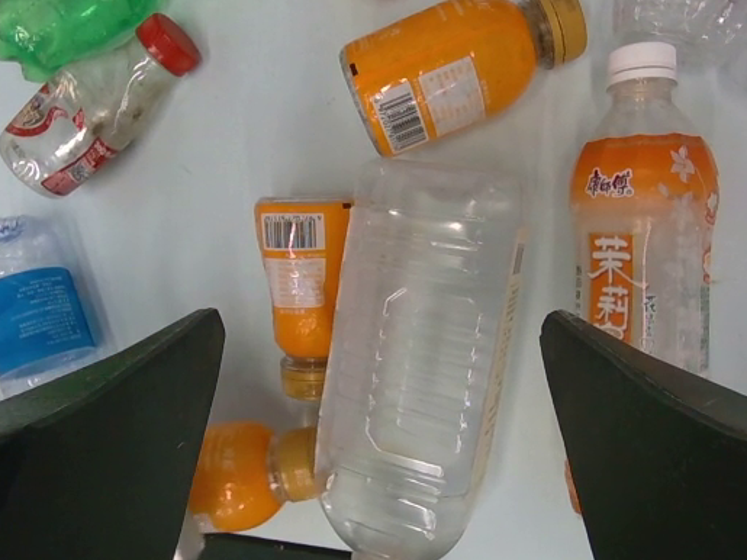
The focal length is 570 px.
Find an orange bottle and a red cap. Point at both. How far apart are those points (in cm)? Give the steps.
Orange bottle: at (451, 66), depth ≈ 26.5 cm
Red cap: at (170, 45), depth ≈ 36.7 cm
Gap in the image plane ≈ 17.8 cm
Depth gap = 36.7 − 26.5 = 10.2 cm
Distance = √(gap in the image plane² + depth gap²) = √(17.8² + 10.2²) = 20.5 cm
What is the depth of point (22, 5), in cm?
38.9
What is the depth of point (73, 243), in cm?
44.1
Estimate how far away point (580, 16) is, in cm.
27.1
